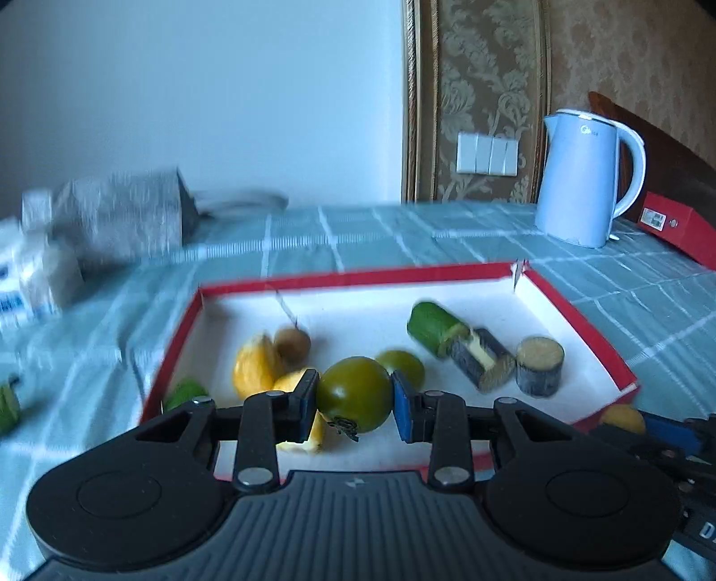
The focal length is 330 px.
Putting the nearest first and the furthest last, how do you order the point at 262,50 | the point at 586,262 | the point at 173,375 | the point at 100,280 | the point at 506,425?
the point at 506,425 < the point at 173,375 < the point at 100,280 < the point at 586,262 < the point at 262,50

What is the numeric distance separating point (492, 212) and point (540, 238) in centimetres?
12.3

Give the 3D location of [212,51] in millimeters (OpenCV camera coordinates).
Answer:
(-296, -513, 510)

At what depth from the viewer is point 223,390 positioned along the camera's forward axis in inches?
8.34

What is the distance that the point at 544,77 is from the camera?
0.605 metres

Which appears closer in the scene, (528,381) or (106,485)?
(106,485)

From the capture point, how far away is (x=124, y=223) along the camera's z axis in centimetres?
38.4

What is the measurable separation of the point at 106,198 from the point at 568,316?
0.569 m

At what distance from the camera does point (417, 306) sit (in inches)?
9.82

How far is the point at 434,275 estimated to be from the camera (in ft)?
1.011

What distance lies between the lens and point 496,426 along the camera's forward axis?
8.5 centimetres

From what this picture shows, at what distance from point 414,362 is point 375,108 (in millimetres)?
625

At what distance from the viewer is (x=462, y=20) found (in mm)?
516

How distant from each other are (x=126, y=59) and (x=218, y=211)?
45.0 centimetres

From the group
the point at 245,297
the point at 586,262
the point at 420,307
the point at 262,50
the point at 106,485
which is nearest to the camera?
the point at 106,485

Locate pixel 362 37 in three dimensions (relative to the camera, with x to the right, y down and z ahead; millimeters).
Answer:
(16, -551, 551)

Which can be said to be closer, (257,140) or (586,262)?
(586,262)

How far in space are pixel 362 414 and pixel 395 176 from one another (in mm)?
650

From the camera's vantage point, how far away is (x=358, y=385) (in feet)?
0.409

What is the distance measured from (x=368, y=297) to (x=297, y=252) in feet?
0.511

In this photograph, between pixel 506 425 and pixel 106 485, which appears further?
pixel 506 425

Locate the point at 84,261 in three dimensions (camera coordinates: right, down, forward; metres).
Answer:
(-0.389, -0.052, 0.365)

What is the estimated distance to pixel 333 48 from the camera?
558 millimetres
